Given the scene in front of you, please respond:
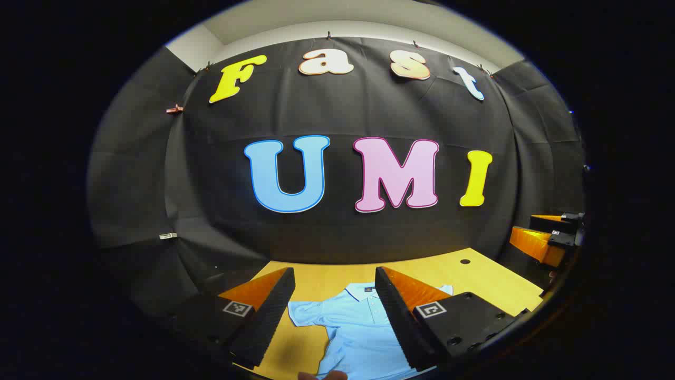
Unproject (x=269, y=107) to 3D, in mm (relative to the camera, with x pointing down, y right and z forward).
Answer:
(-420, -289, 610)

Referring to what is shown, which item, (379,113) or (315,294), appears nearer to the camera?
(315,294)

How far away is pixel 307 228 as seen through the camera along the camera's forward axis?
0.698 m

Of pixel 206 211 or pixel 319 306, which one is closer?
pixel 319 306

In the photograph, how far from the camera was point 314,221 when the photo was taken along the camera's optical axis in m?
0.669

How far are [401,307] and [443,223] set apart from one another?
727 millimetres

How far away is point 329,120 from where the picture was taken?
24.50 inches

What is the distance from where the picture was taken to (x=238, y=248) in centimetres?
70.3

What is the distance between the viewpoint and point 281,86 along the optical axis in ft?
2.013

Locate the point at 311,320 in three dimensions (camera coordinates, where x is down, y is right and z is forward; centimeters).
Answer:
(43.9, -7.3, 37.0)

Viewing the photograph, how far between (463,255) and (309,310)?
2.438ft

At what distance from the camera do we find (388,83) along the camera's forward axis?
2.049 feet

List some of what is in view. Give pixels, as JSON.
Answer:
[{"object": "wooden table", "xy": [477, 277]}, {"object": "light blue shirt", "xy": [358, 330]}]

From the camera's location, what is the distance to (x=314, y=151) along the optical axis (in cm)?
62.5

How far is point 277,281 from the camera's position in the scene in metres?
0.117

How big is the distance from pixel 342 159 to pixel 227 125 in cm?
56.1

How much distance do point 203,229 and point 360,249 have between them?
2.475ft
